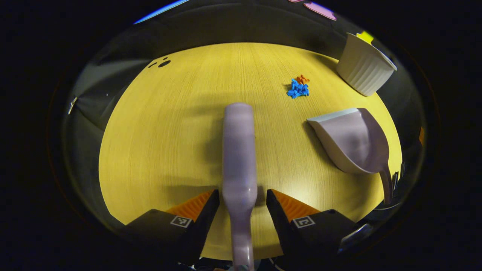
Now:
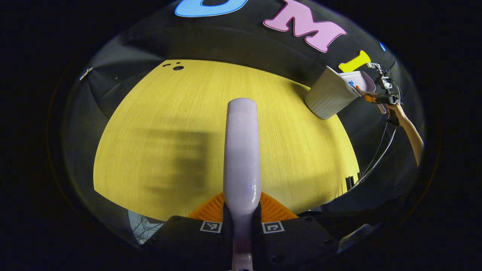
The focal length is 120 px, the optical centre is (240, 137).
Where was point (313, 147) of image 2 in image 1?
hidden
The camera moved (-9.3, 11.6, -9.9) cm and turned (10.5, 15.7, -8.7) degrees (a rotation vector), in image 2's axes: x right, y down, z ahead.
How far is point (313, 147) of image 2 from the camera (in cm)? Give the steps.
Same point in image 1: hidden, so can't triangulate
Depth by eye ≈ 38.1 cm
